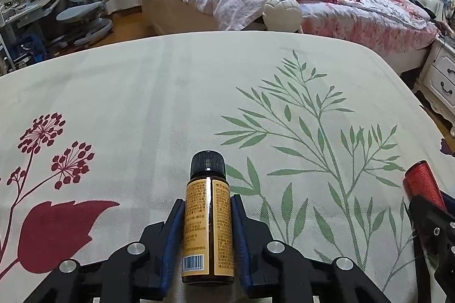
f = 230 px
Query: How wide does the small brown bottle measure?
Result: 2.1 centimetres
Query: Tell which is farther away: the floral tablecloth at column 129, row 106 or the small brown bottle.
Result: the floral tablecloth
